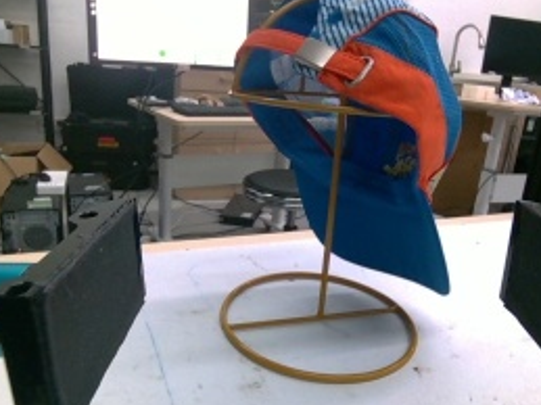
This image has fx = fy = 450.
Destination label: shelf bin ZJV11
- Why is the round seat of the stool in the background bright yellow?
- The stool's round seat is black, not yellow.
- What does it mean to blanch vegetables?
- Boil briefly, then cool in ice water
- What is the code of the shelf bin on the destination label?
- ZJV11
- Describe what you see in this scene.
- A blue and orange cap hangs on a gold-coloured wire stand on a white tabletop, with black gripper fingers at both sides. Behind it is a cluttered workspace with desks, screens, a stool and black cases.
- Which one is farther, camera-wise: the cap near (379, 128) or pixel (136, 117)?
- pixel (136, 117)
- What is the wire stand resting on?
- The white tabletop
- What's the spatial distance between the cap near (379, 128) and the stand near (320, 312), in centimeters?
- 15.6 cm
- whether the monitor near (168, 9) is farther from the viewer than the stand near (320, 312)
(Y/N)
- Y
- If you measured straight from pixel (230, 222) to the monitor near (168, 9) with a ruler, what would you get, in centimeters?
- 113.0 cm
